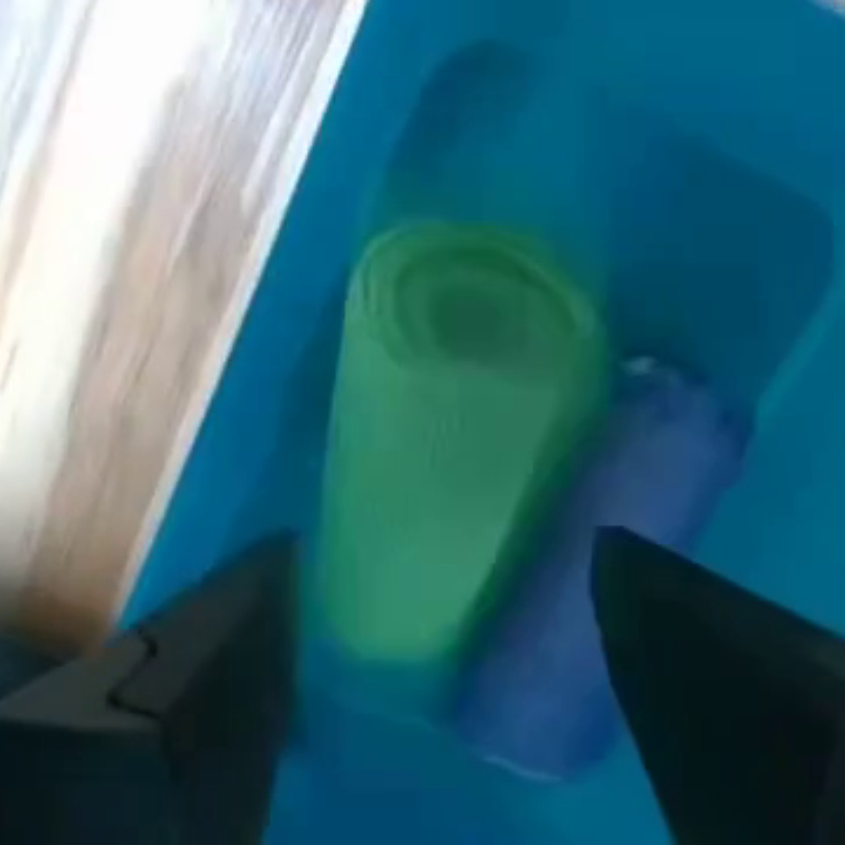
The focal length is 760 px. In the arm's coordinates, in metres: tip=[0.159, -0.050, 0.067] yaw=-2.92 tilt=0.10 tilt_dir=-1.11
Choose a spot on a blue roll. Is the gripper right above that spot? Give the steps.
Blue roll: at (557, 644)
Where the gripper would land: (437, 418)
Gap right in the image ≈ 0.027 m
Gap up in the image ≈ -0.046 m
Image right, in the arm's axes = (cos(yaw), sin(yaw)) = (cos(-2.92), sin(-2.92)) = (-0.976, -0.220)
Image up, in the arm's axes = (-sin(yaw), cos(yaw)) = (0.220, -0.976)
Move = gap right × image right + gap up × image up = 0.027 × (-0.976, -0.220) + (-0.046) × (0.220, -0.976) = (-0.036, 0.039) m
Goal = tip + move = (0.159, -0.050) + (-0.036, 0.039) = (0.123, -0.011) m
Length of the move = √((-0.036)² + 0.039²) = 0.053 m
Lined up (within 0.02 m)? 0.053 ≥ 0.02, so no
